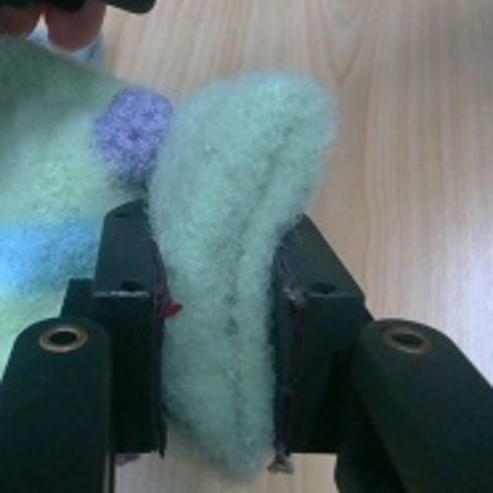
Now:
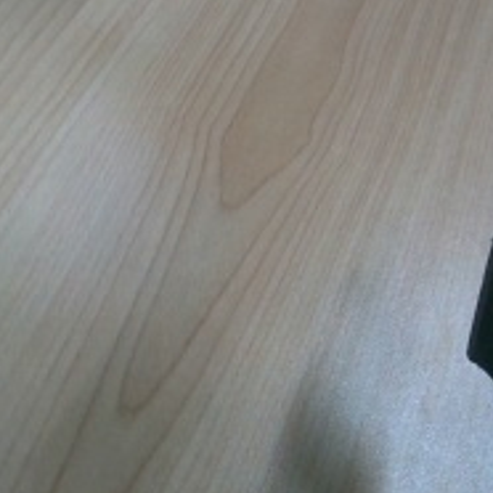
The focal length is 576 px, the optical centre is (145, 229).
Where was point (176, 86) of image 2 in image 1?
hidden
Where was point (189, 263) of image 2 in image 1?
hidden
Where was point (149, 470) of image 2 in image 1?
out of view
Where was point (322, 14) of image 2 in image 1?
[334, 163]
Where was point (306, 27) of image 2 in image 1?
[326, 181]
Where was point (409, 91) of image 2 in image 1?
[429, 212]
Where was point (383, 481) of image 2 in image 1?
out of view
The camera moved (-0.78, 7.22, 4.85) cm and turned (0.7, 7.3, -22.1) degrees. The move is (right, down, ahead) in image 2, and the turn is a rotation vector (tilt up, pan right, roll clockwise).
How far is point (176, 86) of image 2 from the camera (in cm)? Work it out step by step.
In image 1: hidden, so can't triangulate
Depth by eye ≈ 17.4 cm
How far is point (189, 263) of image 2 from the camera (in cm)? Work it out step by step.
In image 1: hidden, so can't triangulate
Depth by eye ≈ 14.3 cm
